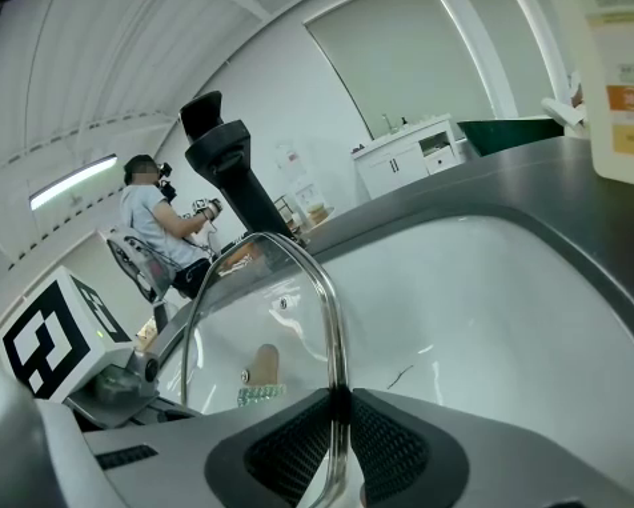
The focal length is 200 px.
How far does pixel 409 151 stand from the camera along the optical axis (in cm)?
172.3

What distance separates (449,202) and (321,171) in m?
2.467

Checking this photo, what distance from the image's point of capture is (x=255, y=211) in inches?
8.81

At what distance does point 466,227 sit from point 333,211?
6.072 feet

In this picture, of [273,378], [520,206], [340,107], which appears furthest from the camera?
[340,107]

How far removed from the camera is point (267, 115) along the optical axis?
7.436 feet

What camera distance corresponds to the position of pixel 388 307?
0.176 m

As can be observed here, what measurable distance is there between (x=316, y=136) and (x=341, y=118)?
1.164 feet

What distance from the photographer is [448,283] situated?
14.2 cm

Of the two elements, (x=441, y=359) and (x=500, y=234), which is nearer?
(x=500, y=234)

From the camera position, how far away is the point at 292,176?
2293 millimetres

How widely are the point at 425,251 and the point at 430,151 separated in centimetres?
209.4

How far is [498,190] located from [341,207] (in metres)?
2.507

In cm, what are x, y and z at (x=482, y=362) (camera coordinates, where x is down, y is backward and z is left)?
(8.5, -11.6, -13.6)

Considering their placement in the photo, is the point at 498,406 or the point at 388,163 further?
the point at 388,163

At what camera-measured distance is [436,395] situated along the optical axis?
5.17 inches

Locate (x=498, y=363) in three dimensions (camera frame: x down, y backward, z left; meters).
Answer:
(0.082, -0.105, -0.143)

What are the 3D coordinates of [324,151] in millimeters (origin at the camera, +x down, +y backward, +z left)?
(-1215, -2315, -64)

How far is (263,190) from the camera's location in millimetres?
225

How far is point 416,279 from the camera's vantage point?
6.29 inches

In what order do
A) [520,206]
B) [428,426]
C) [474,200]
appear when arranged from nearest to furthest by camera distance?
[428,426]
[520,206]
[474,200]

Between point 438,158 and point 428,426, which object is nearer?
point 428,426

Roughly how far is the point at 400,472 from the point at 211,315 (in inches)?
12.04
